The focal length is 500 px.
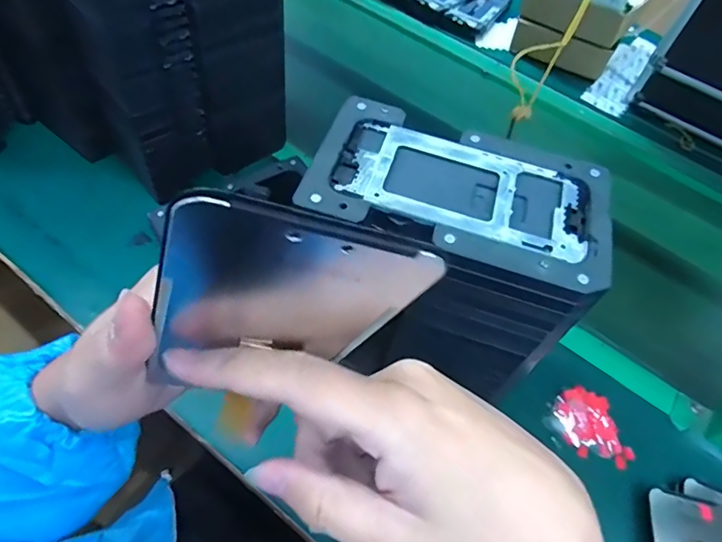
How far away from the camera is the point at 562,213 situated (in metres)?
0.313

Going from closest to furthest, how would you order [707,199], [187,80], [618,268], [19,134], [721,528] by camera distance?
[721,528]
[187,80]
[19,134]
[707,199]
[618,268]

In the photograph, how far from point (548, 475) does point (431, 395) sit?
0.184ft

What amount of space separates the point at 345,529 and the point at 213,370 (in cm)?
7.9

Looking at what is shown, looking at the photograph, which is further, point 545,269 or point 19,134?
point 19,134

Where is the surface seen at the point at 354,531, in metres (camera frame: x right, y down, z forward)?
(-0.002, 0.098, 0.186)

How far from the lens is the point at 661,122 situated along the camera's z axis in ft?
2.622

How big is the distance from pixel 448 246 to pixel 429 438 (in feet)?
0.437

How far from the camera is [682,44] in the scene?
690mm

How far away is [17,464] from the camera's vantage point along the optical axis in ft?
0.861

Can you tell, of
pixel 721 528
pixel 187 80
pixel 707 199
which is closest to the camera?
pixel 721 528

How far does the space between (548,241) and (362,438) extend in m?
0.182

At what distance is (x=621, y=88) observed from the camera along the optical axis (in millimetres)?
847

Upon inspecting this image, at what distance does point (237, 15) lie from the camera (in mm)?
482

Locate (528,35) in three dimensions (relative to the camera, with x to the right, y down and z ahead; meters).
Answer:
(0.294, -0.413, 0.867)

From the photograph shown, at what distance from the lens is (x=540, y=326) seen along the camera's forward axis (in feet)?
1.036

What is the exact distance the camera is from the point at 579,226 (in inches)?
12.09

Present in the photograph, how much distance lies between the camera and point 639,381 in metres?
0.544

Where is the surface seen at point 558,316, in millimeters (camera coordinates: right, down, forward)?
(120, 28, 300)

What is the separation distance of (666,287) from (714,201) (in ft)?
0.497

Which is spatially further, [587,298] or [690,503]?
[690,503]

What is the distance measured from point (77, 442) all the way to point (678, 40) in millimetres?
839

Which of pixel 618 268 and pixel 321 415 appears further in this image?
pixel 618 268
